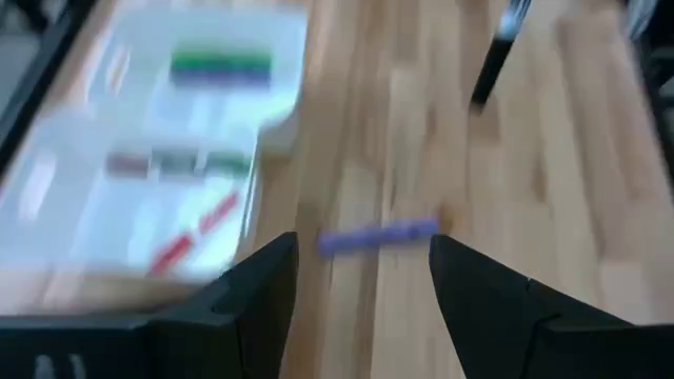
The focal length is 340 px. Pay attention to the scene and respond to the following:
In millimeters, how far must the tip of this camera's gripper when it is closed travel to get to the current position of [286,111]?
226

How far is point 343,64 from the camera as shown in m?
0.43

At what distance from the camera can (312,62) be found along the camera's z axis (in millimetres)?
431

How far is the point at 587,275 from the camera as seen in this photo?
0.33 m

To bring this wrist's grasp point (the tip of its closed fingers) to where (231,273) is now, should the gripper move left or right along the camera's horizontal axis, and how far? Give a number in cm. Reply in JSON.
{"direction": "left", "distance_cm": 3.4}

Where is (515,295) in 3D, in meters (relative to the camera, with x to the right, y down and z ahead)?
(0.035, 0.021, 0.068)

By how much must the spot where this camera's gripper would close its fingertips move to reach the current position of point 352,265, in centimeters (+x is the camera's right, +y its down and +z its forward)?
(0.3, 5.3, 22.5)

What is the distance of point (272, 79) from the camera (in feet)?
1.32

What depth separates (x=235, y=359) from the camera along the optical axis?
56mm

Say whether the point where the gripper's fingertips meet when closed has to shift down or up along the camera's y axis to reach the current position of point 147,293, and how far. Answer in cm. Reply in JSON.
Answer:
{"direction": "down", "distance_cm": 6.0}

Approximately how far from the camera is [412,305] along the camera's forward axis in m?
0.32

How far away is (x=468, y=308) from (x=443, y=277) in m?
0.01

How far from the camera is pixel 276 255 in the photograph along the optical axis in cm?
8.6

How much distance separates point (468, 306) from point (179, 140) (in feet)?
1.12

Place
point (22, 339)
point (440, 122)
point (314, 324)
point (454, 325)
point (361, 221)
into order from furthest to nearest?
point (440, 122) > point (361, 221) > point (314, 324) > point (454, 325) > point (22, 339)

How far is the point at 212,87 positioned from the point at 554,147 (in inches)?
15.98

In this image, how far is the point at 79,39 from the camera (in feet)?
1.45

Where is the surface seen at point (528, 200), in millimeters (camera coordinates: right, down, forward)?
(202, 9, 363)

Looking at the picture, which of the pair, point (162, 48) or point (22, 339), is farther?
point (162, 48)

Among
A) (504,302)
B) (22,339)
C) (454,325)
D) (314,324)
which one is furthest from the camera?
(314,324)

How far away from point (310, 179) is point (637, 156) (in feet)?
1.23

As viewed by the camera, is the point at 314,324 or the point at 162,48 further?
the point at 162,48

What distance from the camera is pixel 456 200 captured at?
1.188 feet

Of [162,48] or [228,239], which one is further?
[162,48]

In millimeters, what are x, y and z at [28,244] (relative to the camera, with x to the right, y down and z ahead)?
(-259, 44, 282)

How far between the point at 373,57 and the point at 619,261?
35.3 centimetres

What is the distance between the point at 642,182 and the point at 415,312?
0.30 meters
